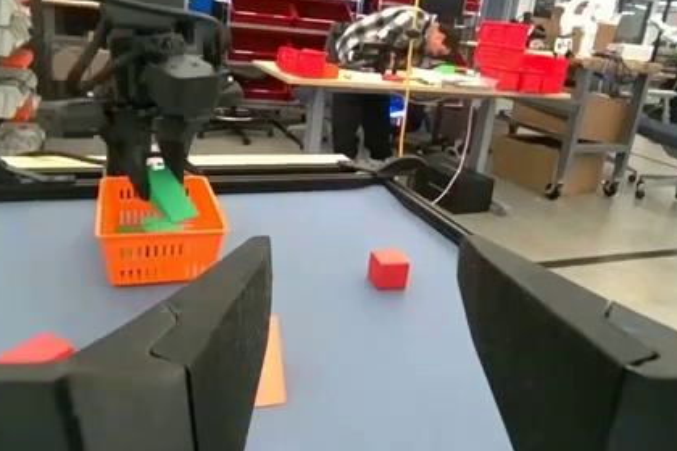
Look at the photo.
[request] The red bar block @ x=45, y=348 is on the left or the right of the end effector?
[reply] left
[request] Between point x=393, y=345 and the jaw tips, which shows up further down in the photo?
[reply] point x=393, y=345
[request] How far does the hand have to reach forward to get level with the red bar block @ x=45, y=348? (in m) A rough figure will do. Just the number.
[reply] 0.19
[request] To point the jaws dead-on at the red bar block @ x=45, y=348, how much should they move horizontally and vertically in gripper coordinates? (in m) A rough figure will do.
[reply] 0.20 to the left and 0.19 down
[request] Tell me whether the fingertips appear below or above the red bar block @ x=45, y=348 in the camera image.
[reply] above
